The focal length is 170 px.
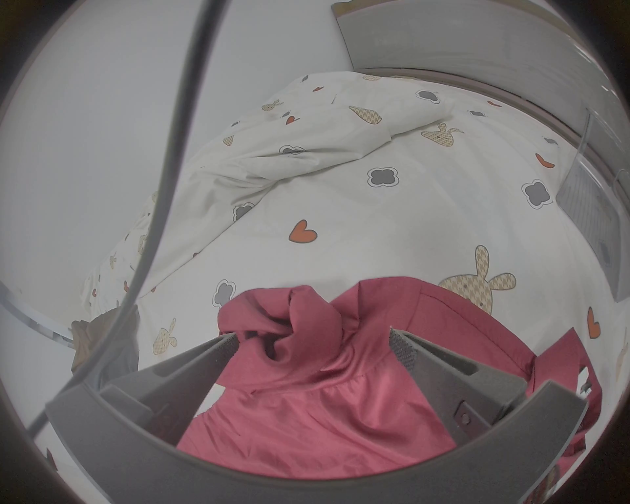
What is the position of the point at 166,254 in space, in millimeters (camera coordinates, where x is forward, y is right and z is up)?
(310, -337, -4)

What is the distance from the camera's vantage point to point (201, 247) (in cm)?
30.3

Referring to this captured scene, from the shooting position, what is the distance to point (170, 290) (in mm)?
293

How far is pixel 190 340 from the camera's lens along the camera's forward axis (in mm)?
211

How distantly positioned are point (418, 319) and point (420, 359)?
71mm

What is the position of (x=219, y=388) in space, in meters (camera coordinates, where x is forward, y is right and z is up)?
(0.160, -0.121, -0.171)

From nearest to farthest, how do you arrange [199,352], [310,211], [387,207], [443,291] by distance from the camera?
1. [199,352]
2. [443,291]
3. [387,207]
4. [310,211]

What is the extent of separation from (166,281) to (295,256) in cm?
35.1

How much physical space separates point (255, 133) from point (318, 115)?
20.6 centimetres

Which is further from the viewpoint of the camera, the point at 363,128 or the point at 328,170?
the point at 328,170

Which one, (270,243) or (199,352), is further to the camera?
(270,243)

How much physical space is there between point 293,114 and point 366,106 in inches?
8.32

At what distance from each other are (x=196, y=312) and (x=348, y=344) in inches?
9.62

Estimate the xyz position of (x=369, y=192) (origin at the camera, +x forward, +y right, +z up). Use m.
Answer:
(0.213, 0.073, 0.080)

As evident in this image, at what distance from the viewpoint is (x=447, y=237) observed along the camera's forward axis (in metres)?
0.149

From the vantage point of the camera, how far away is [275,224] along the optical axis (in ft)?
0.825

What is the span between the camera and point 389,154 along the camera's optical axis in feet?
0.769

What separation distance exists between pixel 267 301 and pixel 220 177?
0.247 metres

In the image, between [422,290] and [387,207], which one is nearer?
[422,290]

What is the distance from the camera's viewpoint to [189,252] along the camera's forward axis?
306mm

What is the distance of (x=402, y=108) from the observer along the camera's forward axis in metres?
0.211

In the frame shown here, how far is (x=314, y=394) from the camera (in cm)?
11.6

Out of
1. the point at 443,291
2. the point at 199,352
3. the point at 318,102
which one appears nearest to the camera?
the point at 199,352
